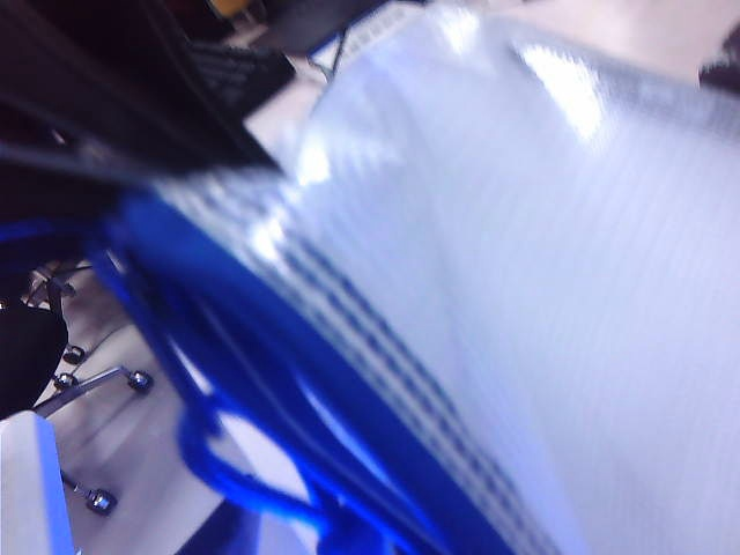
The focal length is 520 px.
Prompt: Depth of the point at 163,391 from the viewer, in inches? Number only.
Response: 62.6

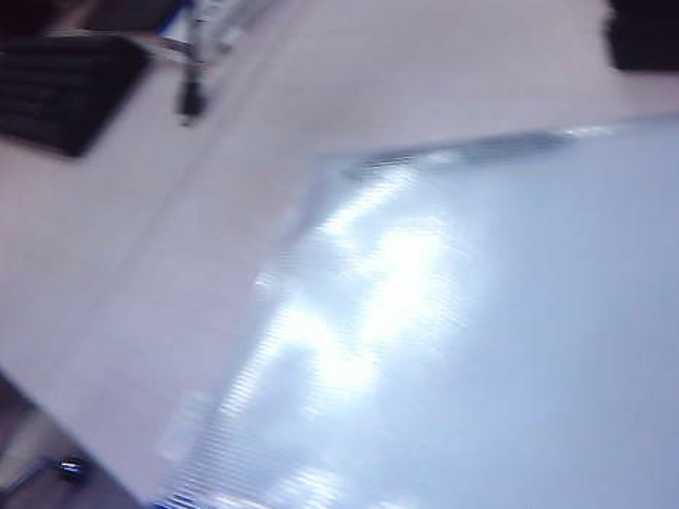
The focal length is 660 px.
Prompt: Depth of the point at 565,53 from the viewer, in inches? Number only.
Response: 14.8

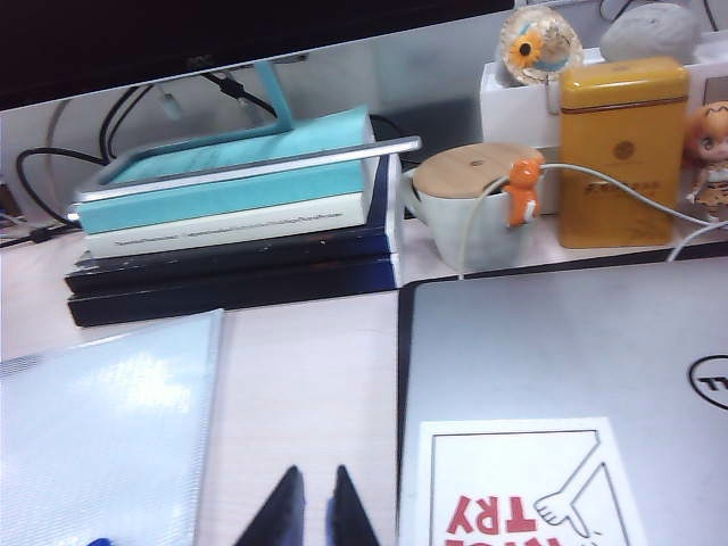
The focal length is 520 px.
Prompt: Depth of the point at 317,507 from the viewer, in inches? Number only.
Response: 10.4

